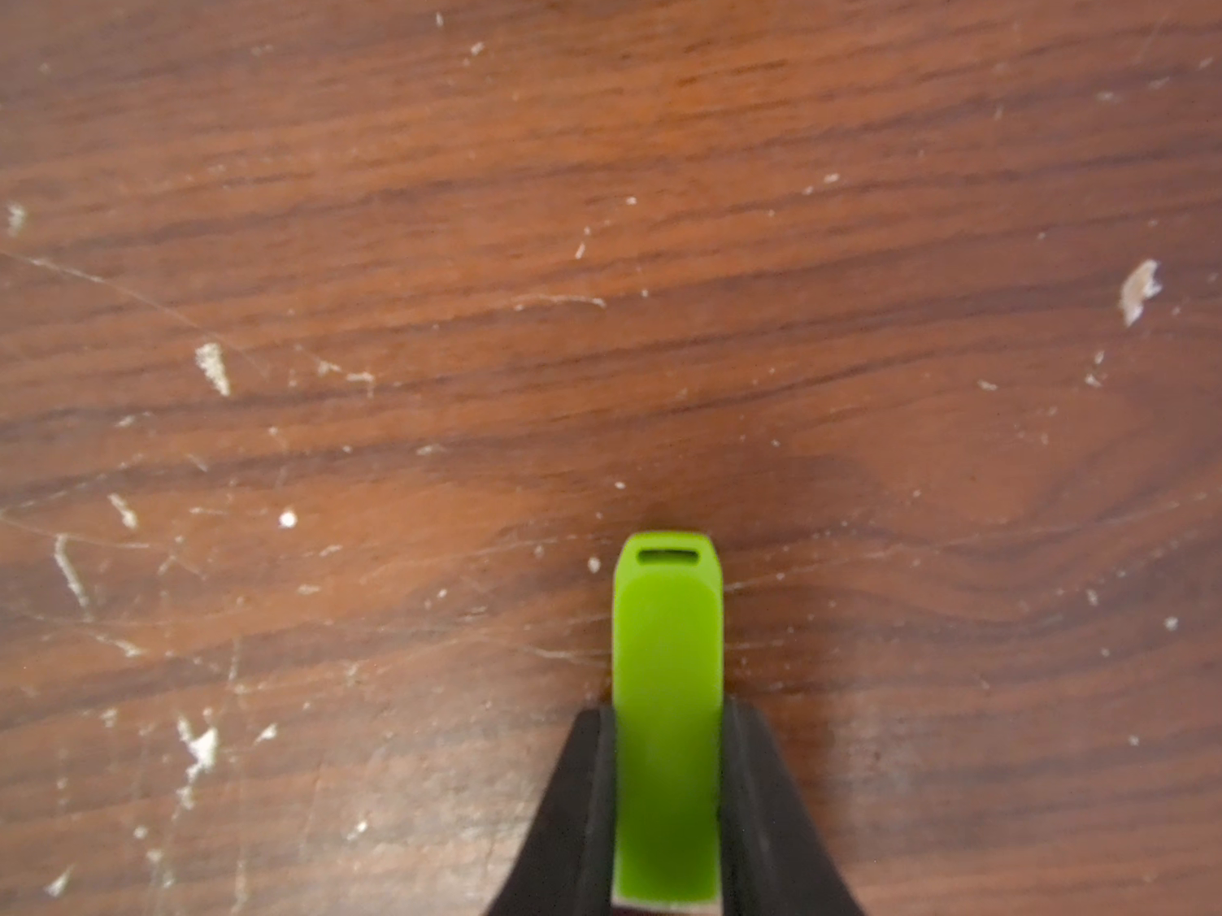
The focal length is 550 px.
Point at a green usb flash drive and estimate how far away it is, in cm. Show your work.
Pixel: (665, 572)
Edge pixels: (615, 720), (720, 720)
Span in pixels = 720 - 615 = 105 px
Actual span: about 1.7 cm
Depth = focal length * actual span / span in pixels = 550 * 1.7 / 105 = 8.9 cm
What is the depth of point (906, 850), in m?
0.100
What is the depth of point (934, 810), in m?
0.100
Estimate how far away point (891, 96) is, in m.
0.103
